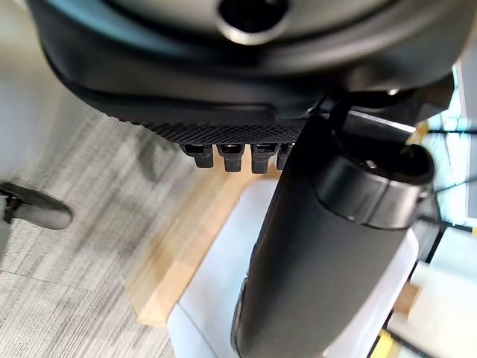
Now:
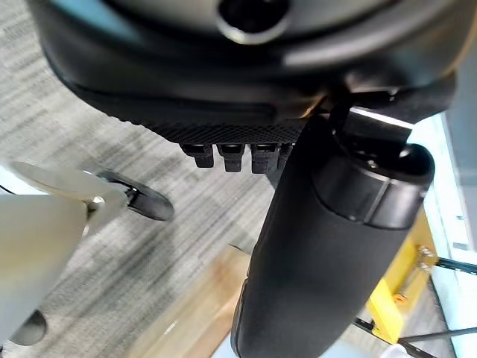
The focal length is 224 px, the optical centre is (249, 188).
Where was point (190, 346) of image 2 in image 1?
[189, 213]
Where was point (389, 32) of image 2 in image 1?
on the gripper
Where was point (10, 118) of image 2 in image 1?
out of view
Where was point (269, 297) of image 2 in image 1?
on the gripper
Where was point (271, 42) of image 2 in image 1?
on the gripper
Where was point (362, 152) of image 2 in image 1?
on the gripper
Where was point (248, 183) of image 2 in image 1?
hidden
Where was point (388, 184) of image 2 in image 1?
on the gripper
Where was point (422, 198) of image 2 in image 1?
on the gripper
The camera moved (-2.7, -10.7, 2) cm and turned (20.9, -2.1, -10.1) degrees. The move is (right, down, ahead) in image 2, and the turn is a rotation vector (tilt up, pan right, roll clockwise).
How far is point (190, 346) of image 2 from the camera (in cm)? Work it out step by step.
Match in image 1: (189, 213)
Lens distortion: small
With the camera's turn undone = (189, 213) rotated by (-20.9, 2.1, 10.1) degrees = (180, 290)
Disparity in y = 290 - 346 = -56 px
Pixels from centre = 290 - 188 = 102 px
Depth = (focal length · move down - pixels from centre · move ahead) / disparity = (224 · (-10.7) - 102 · 2) / (-56) = (-2396.8 - 204) / (-56) = -2600.8 / (-56) = 46.4 cm
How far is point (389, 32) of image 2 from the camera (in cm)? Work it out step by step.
Match in image 1: it moves with the camera, so can't triangulate
Estimated depth ≈ 4.0 cm
